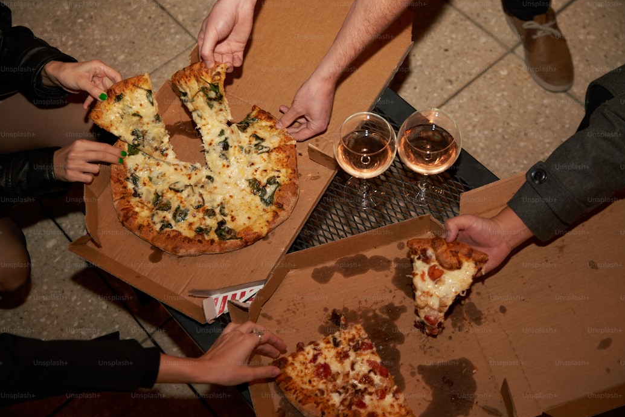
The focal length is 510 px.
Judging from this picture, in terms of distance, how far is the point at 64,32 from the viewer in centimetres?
394

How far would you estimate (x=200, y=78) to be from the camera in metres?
2.35

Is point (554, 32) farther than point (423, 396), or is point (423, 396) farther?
point (554, 32)

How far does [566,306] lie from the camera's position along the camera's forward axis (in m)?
2.13

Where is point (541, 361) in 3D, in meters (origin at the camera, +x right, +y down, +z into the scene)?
(0.93, 0.62, 2.06)

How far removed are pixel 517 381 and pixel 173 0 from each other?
363cm

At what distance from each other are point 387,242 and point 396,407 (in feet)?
2.26

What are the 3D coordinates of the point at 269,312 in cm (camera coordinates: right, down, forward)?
(-19, 46, 223)

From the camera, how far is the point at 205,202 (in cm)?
242

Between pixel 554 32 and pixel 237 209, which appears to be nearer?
pixel 237 209

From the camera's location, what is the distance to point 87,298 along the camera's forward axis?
3.27 meters

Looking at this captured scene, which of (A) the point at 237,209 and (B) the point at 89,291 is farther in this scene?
(B) the point at 89,291

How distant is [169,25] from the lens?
13.0 feet

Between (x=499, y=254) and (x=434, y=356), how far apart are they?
503mm

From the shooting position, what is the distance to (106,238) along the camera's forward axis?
7.75 feet

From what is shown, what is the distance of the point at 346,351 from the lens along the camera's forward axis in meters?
2.17

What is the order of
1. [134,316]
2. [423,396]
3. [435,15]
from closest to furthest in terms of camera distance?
[423,396] → [134,316] → [435,15]

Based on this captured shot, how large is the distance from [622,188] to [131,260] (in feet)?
6.89

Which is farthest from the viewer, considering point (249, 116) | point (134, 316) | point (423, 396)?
point (134, 316)

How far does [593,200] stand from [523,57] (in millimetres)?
2171

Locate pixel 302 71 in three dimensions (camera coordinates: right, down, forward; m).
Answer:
(-0.05, -0.69, 2.57)

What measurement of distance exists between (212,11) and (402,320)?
1667 mm

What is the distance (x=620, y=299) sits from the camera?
212cm
